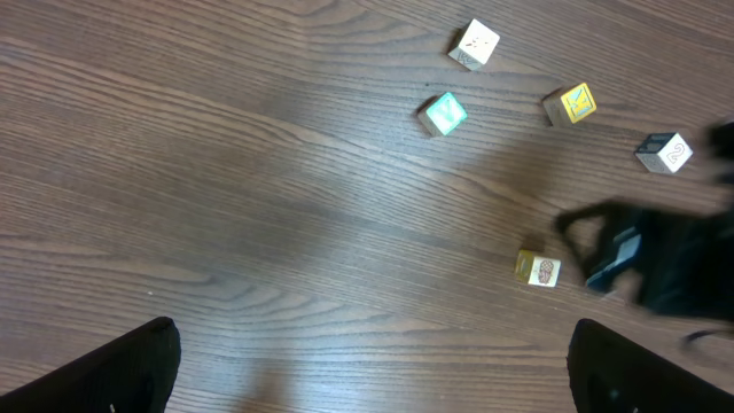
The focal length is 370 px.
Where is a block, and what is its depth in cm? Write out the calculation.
Location: (473, 49)
Edges: (460, 36), (489, 56)
Apparent size = √((489 - 460)² + (56 - 36)²) = 35 px
Physical size ≈ 3.3 cm
Depth = focal length · physical size / apparent size = 370 · 3.3 / 35 = 34.9 cm
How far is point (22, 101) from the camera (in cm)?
31.7
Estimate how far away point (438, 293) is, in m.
0.397
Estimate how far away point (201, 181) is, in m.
0.347
